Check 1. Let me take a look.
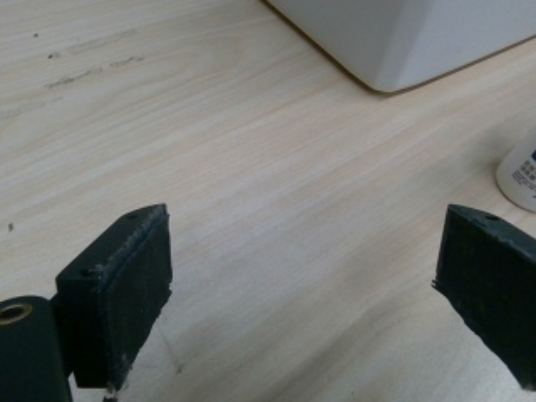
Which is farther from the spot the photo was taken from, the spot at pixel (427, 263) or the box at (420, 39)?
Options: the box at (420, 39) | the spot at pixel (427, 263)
the box at (420, 39)
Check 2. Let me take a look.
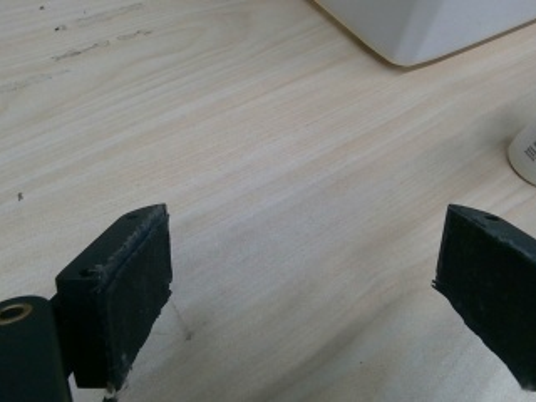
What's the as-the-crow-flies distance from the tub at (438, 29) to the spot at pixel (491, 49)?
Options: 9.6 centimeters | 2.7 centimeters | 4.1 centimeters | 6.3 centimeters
6.3 centimeters
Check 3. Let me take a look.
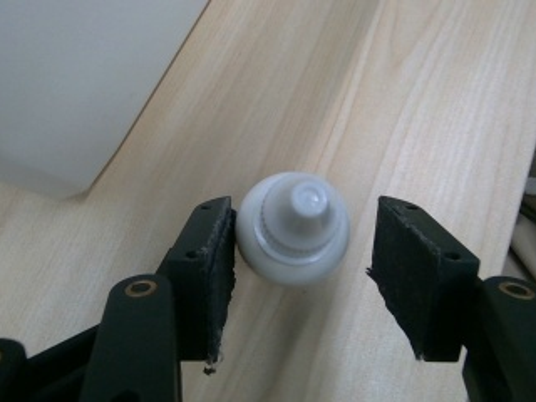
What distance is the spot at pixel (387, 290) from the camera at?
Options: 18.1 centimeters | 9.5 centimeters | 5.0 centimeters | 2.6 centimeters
9.5 centimeters
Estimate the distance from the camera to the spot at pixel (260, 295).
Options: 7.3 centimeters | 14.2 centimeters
14.2 centimeters
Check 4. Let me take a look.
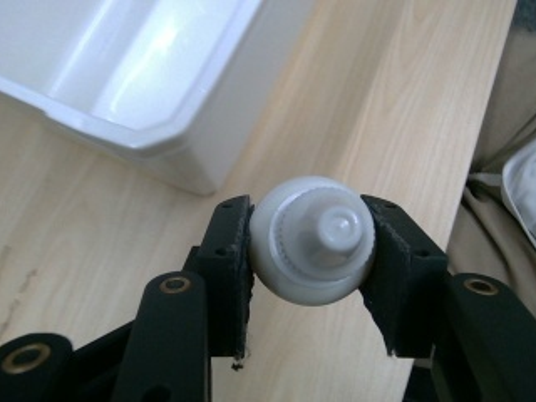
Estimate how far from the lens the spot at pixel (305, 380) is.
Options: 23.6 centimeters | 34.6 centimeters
23.6 centimeters
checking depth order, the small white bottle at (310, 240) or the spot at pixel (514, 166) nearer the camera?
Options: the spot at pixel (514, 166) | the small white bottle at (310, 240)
the small white bottle at (310, 240)
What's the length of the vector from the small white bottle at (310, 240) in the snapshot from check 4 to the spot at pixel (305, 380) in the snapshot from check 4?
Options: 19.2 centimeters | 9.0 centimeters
19.2 centimeters
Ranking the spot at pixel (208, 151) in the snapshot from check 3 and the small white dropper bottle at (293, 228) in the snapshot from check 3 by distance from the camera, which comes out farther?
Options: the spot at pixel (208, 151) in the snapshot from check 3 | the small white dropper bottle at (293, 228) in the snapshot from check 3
the spot at pixel (208, 151) in the snapshot from check 3
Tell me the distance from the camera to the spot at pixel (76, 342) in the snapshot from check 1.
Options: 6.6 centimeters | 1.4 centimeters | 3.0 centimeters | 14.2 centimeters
6.6 centimeters
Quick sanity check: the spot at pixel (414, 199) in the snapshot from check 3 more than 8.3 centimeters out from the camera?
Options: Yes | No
Yes
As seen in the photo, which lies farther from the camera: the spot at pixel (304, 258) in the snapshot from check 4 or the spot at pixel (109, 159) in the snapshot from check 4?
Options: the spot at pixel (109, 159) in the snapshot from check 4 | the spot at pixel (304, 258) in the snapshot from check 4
the spot at pixel (109, 159) in the snapshot from check 4
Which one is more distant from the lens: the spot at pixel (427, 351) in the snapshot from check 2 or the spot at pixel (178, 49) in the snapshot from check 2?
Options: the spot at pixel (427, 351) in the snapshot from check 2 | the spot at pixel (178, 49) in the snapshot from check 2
the spot at pixel (178, 49) in the snapshot from check 2
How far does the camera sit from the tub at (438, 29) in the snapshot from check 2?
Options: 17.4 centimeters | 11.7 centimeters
17.4 centimeters
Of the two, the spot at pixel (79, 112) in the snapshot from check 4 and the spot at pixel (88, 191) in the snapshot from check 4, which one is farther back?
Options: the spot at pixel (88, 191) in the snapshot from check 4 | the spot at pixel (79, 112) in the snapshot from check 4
the spot at pixel (88, 191) in the snapshot from check 4
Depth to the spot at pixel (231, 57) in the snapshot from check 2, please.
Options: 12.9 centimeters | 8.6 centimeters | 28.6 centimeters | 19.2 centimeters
19.2 centimeters
